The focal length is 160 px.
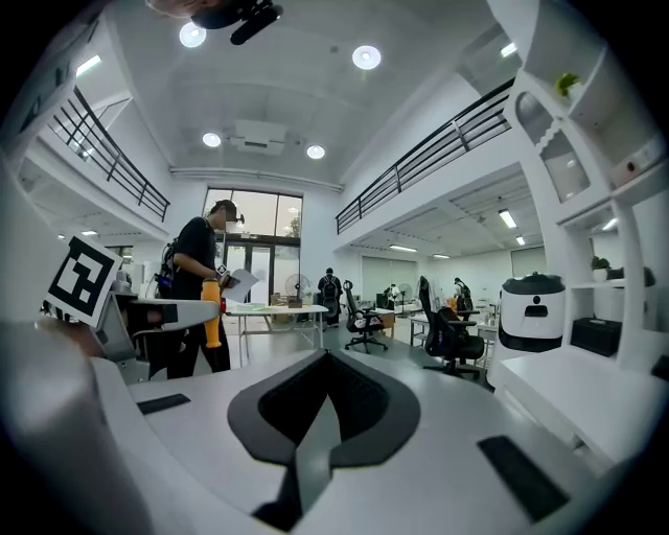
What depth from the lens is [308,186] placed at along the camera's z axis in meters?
5.171

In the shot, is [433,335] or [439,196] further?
[439,196]

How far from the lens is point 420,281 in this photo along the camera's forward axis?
154.7cm

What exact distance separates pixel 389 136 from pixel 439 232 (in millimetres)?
2805

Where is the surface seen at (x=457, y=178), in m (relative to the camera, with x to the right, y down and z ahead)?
(1.868, -1.426, 1.704)

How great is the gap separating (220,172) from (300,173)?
263.3cm

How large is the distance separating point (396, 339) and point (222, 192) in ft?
21.355

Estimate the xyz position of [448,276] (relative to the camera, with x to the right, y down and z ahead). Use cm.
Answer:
(420.5, 1.6, 475.7)

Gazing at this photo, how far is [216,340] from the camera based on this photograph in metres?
0.175

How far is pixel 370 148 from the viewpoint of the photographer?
374.8cm

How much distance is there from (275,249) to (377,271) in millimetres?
3657

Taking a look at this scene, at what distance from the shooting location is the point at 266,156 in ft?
13.027

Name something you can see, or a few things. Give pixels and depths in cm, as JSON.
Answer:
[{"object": "screwdriver", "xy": [212, 333], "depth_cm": 17.2}]

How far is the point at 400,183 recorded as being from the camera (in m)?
2.855

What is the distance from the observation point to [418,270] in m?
5.618

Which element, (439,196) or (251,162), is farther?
(251,162)

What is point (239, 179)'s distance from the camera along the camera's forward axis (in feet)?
13.909

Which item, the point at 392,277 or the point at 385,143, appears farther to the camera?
the point at 392,277
